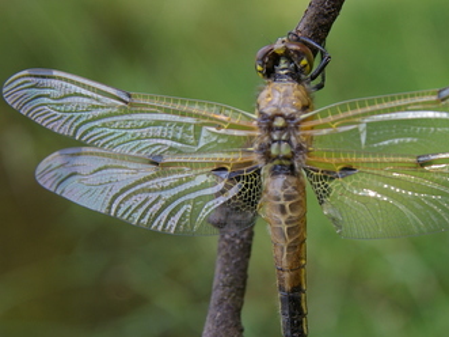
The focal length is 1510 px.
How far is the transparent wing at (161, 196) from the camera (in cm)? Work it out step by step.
Endpoints: (34, 172), (260, 198)
Physical span ≈ 3.1 cm
Span in the image = √((260 - 34)² + (198 - 172)²) = 227 px
Depth = focal length × physical span / span in the image = 1510 × 3.1 / 227 = 20.6 cm
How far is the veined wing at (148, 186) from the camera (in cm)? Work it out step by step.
Endpoints: (34, 172), (260, 198)
Physical span ≈ 3.1 cm
Span in the image = √((260 - 34)² + (198 - 172)²) = 227 px
Depth = focal length × physical span / span in the image = 1510 × 3.1 / 227 = 20.6 cm
